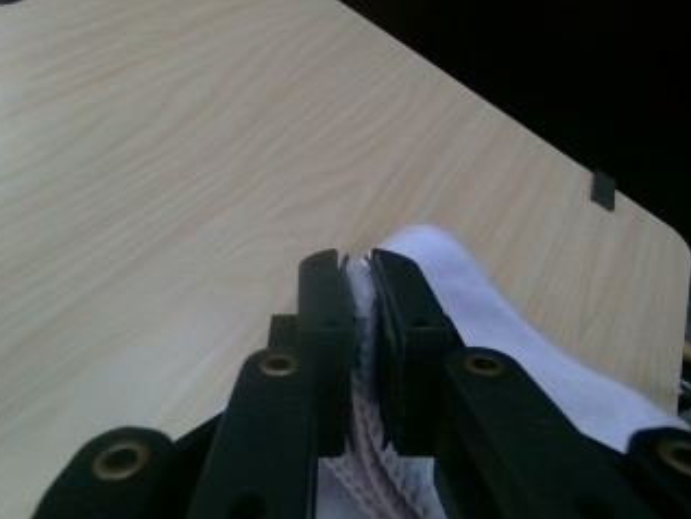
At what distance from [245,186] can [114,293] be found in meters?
0.10

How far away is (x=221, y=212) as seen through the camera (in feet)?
0.86

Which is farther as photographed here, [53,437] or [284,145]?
[284,145]

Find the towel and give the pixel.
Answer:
(502,315)

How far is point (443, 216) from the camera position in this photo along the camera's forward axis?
32.6 cm

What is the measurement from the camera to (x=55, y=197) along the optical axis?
22.8 centimetres

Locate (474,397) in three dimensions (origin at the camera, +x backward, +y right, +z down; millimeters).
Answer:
(-64, 17, 18)

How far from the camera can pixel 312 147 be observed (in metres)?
0.32

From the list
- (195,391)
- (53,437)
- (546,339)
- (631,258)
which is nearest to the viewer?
(53,437)

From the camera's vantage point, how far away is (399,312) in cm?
8.3

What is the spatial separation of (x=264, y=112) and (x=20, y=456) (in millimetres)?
243

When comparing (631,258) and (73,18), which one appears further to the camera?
(631,258)

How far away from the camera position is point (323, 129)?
1.094 ft

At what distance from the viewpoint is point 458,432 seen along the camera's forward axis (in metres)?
0.07

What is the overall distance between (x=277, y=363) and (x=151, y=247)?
7.31 inches

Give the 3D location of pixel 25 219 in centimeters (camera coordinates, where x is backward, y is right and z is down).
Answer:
(-21.6, -15.5, -2.0)

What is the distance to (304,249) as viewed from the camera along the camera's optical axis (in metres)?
0.27

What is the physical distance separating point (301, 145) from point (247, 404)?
27.3 centimetres
